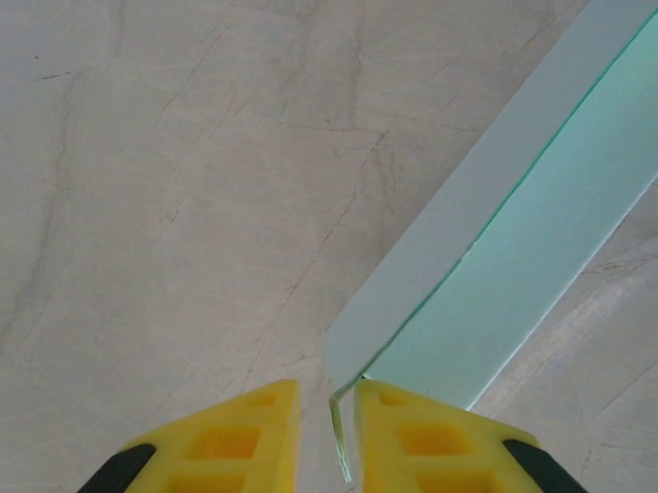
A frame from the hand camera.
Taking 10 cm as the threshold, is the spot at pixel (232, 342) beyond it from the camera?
Yes.

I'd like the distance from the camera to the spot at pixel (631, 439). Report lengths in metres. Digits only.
0.209

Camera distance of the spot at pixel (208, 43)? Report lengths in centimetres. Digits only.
23.2

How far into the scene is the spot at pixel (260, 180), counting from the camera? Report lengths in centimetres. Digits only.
22.8

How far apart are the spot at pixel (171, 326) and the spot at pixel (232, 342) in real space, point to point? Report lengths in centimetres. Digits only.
3.7

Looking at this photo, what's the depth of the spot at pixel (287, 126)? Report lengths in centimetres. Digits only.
22.7

